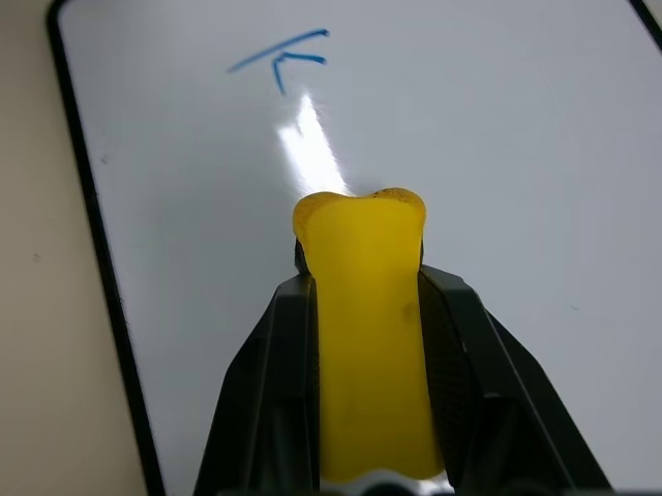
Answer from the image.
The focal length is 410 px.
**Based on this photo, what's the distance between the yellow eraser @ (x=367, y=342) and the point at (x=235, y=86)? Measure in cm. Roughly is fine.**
13cm

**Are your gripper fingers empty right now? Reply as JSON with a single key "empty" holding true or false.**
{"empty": false}

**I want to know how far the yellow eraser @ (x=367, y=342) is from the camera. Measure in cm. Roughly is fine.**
9cm

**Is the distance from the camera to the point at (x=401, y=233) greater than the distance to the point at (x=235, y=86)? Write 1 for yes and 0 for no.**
0

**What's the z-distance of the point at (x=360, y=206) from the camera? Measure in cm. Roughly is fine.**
10cm

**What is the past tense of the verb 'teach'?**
Taught

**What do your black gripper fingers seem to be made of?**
They seem to be made of hard plastic.

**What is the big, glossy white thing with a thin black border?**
A whiteboard

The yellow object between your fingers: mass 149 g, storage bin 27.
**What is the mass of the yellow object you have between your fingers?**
The yellow object has a mass of 149 g.

